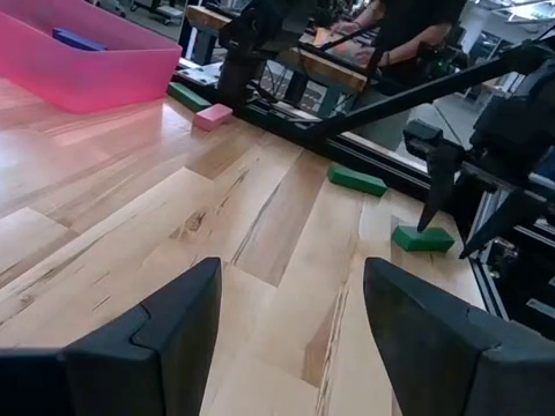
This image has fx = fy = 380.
Seen from the camera, the point at column 134, row 150 lies at a depth of 36 centimetres.
Of the point at column 220, row 110 and the point at column 311, row 317, the more remote from the camera is the point at column 220, row 110.
Out of the point at column 552, row 138 and the point at column 420, row 320, closest to the camera is the point at column 420, row 320.
The range from the camera to the point at column 137, row 225 is 27 centimetres.
The point at column 121, row 273 sits 23 centimetres from the camera.
As the crow flies, the point at column 552, row 138 to the point at column 220, row 110 is 37 centimetres.
